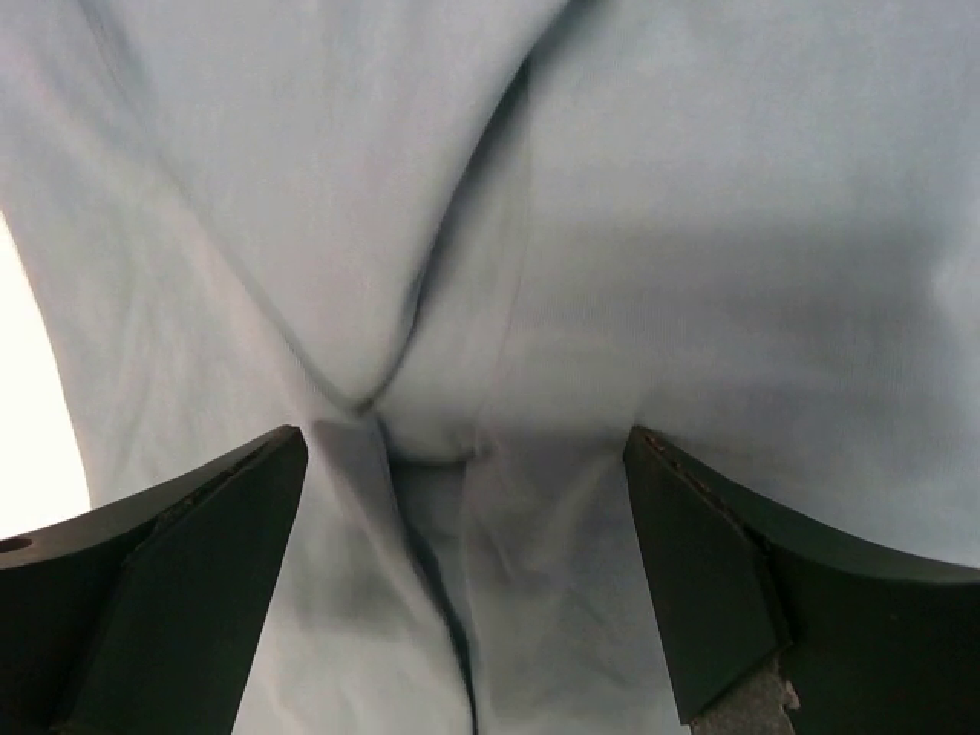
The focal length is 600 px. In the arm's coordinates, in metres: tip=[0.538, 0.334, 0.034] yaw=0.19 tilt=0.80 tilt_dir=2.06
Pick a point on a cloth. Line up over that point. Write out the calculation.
Cloth: at (467, 241)
Spot straight below the gripper: (481, 432)
Offset right in the picture ≈ -0.004 m
Offset up in the picture ≈ 0.051 m
Picture right, in the arm's axes = (cos(yaw), sin(yaw)) = (cos(0.19), sin(0.19)) = (0.982, 0.189)
Picture up, in the arm's axes = (-sin(yaw), cos(yaw)) = (-0.189, 0.982)
Move = offset right · picture right + offset up · picture up = -0.004 · (0.982, 0.189) + 0.051 · (-0.189, 0.982) = (-0.014, 0.049) m
Target = tip + move = (0.538, 0.334) + (-0.014, 0.049) = (0.524, 0.383) m
Length of the move = √((-0.014)² + 0.049²) = 0.051 m
Lined up before the move (within 0.02 m)? 0.051 ≥ 0.02, so no
